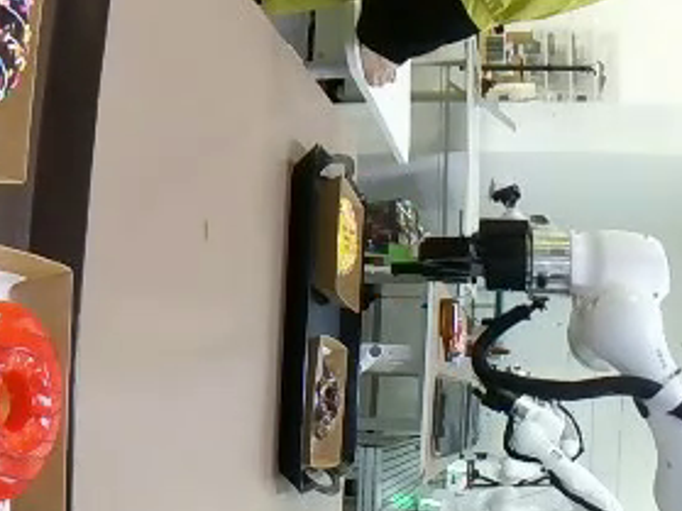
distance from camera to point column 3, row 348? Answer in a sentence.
Relative to the camera, point column 3, row 348 sits at a depth of 38.0 cm.
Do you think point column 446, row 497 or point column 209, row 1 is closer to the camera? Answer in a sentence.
Of point column 446, row 497 and point column 209, row 1, the lower depth value goes to point column 209, row 1.
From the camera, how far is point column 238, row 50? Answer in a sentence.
In camera coordinates, point column 238, row 50 has a depth of 79.4 cm.
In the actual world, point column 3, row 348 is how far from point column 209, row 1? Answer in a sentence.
Point column 209, row 1 lies at a distance from point column 3, row 348 of about 42.9 cm.
